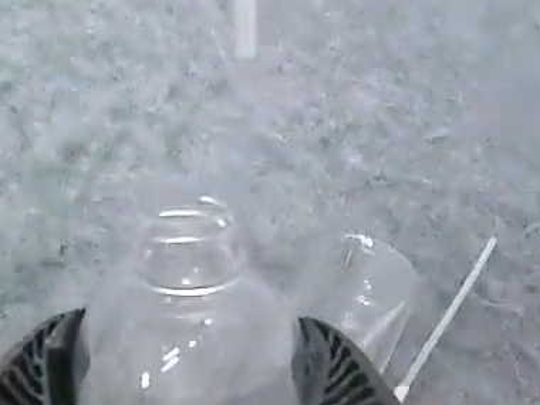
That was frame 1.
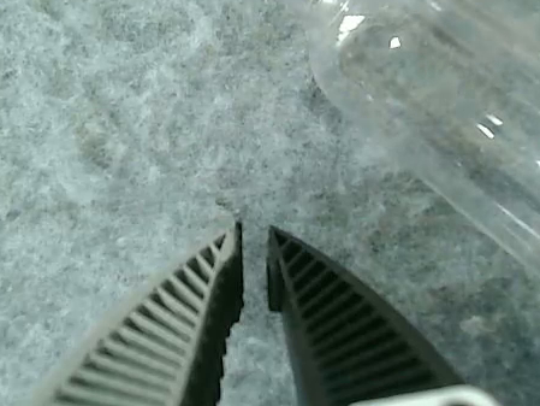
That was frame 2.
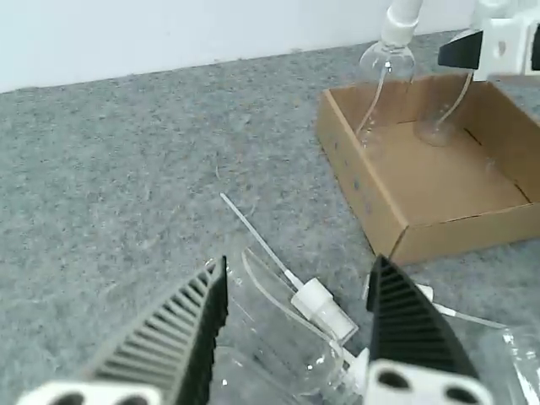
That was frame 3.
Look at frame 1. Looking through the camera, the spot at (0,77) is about 255 millimeters away.
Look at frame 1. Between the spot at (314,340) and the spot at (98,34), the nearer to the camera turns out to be the spot at (314,340).
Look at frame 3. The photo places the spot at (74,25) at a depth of 407 millimeters.
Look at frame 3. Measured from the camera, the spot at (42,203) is 330 millimeters away.
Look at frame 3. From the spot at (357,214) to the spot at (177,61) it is 299 millimeters.
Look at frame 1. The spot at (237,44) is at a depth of 301 millimeters.
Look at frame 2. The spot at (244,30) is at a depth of 159 millimeters.
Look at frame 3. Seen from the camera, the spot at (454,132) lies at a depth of 405 millimeters.
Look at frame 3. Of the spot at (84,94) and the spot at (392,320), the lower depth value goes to the spot at (392,320).
